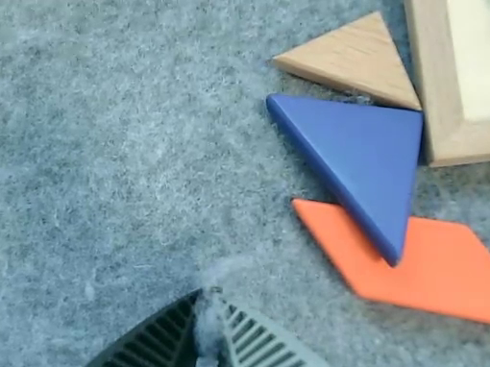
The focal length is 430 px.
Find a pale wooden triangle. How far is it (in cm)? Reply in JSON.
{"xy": [355, 57], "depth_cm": 13.1}
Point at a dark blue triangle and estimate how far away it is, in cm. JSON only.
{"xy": [360, 148], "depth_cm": 12.4}
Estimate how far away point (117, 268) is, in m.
0.15
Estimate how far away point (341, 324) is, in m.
0.13
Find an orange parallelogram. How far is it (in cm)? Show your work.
Location: (448, 274)
Edge pixels: (403, 305), (421, 218)
Size in the image = sqrt((421 - 403)**2 + (305 - 218)**2) = 89 px
Real size ~ 2.5 cm
Distance = focal length * real size / size in the image = 430 * 2.5 / 89 = 12.1 cm
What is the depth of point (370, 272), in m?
0.12
